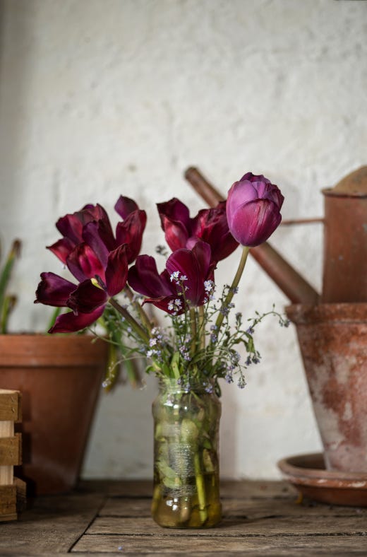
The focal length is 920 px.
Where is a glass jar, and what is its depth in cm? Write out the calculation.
Location: (185, 456)
Endpoints: (185, 386), (187, 527)
Apparent span = √((187 - 185)² + (527 - 386)²) = 141 px
True span ≈ 14.7 cm
Distance from the camera = focal length · true span / apparent span = 920 · 14.7 / 141 = 95.9 cm
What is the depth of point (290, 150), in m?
1.315
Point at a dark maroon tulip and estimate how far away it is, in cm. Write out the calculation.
Location: (100, 232)
Endpoints: (48, 246), (145, 220)
Apparent span = √((145 - 48)² + (246 - 220)²) = 100 px
True span ≈ 10.8 cm
Distance from the camera = focal length · true span / apparent span = 920 · 10.8 / 100 = 99.4 cm
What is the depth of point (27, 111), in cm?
133.0
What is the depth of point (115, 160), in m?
1.324
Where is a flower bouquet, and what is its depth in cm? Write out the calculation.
Location: (185, 331)
Endpoints: (159, 203), (193, 526)
Apparent span = √((193 - 159)² + (526 - 203)²) = 325 px
True span ≈ 33.8 cm
Distance from the camera = focal length · true span / apparent span = 920 · 33.8 / 325 = 95.7 cm
